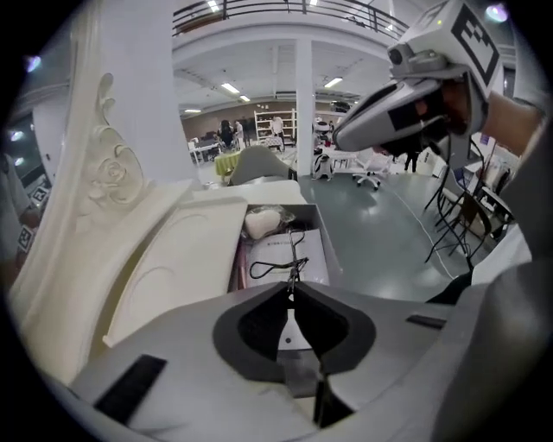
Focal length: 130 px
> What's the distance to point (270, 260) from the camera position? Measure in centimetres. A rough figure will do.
18
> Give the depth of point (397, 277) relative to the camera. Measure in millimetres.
814
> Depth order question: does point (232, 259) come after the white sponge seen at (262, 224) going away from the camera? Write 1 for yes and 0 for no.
0
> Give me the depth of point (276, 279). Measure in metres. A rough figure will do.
0.16
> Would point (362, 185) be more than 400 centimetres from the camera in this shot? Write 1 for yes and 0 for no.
0
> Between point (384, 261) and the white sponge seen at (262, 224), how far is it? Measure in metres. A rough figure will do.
1.24
